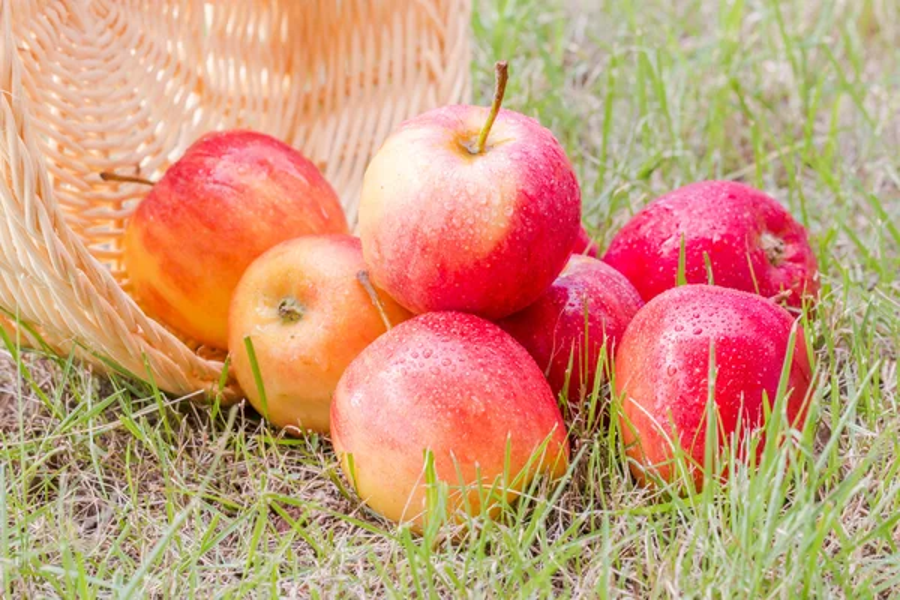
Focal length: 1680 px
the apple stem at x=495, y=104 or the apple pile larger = the apple pile
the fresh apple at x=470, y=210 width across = 7.1 cm
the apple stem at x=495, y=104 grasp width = 0.3 cm
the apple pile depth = 54.9 cm
